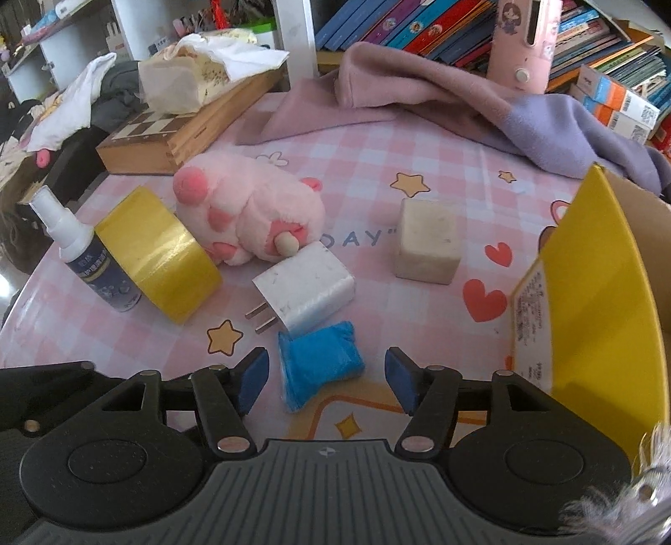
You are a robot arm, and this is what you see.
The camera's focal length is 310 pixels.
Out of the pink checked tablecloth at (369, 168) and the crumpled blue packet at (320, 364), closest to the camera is the crumpled blue packet.
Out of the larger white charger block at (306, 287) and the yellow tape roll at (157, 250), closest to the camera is the yellow tape roll.
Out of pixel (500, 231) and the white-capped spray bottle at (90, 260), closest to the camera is the white-capped spray bottle at (90, 260).
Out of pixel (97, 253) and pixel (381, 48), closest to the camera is pixel (97, 253).
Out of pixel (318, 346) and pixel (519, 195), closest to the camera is pixel (318, 346).
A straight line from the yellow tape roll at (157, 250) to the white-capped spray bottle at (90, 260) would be 6.5 centimeters long.
